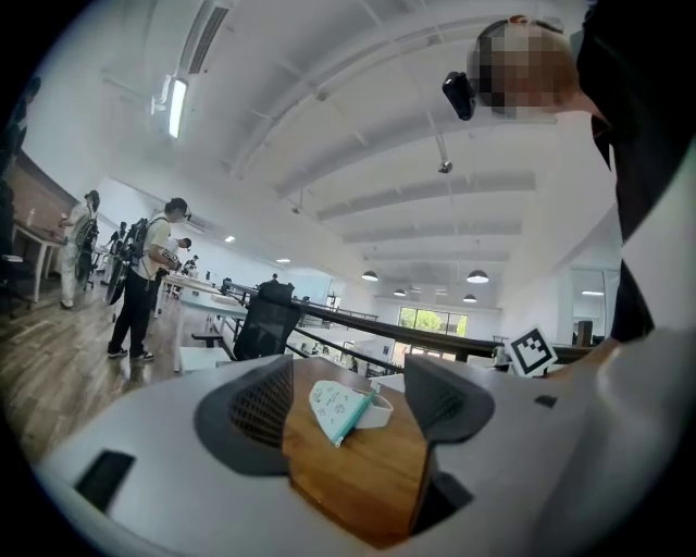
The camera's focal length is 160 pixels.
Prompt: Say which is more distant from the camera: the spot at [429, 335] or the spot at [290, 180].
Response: the spot at [290, 180]

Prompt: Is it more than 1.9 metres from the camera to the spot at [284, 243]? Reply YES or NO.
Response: YES

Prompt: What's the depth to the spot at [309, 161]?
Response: 2.83 metres

